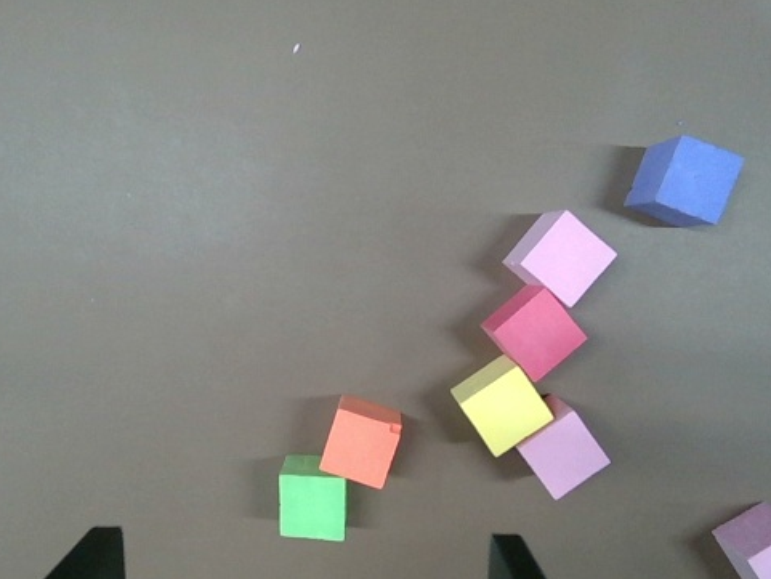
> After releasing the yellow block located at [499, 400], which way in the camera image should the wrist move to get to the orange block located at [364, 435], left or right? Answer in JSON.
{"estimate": "left"}
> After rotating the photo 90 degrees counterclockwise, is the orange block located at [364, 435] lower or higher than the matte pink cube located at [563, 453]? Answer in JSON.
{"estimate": "lower"}
